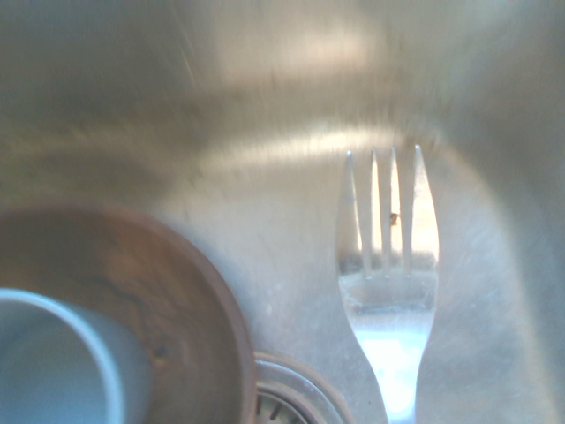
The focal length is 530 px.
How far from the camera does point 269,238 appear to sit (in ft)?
0.65

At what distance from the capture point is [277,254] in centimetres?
19.8

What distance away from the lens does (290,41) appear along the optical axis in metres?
0.19

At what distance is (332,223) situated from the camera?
7.86 inches

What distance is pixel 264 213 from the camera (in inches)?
7.92

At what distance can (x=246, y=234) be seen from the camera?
200 mm

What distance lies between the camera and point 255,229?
20.0 cm

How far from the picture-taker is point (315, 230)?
0.20 metres
